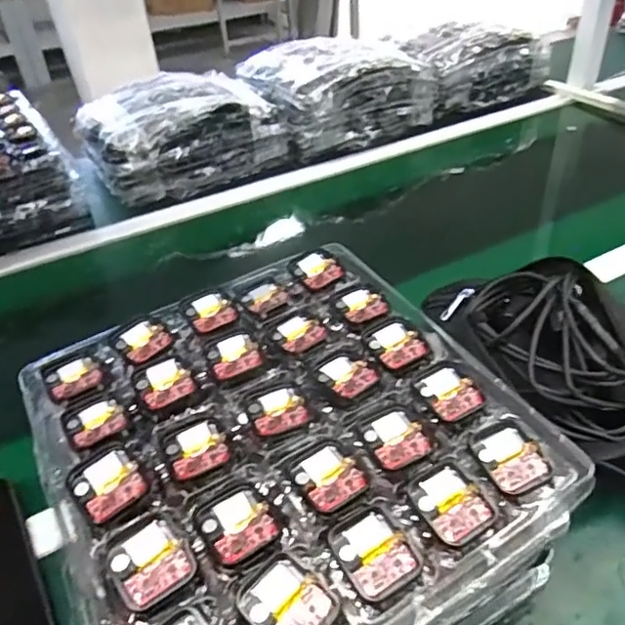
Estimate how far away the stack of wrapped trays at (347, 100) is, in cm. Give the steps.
Edges: (236, 67), (432, 118)
Real size ≈ 36.9 cm
Size in the image = √((432 - 236)² + (118 - 67)²) = 203 px
Focal length ≈ 580 px
Depth = focal length × real size / size in the image = 580 × 36.9 / 203 = 105.4 cm
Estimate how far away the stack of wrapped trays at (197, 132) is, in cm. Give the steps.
Edges: (96, 166), (274, 105)
Real size ≈ 31.0 cm
Size in the image = √((274 - 96)² + (166 - 105)²) = 188 px
Depth = focal length × real size / size in the image = 580 × 31.0 / 188 = 95.6 cm
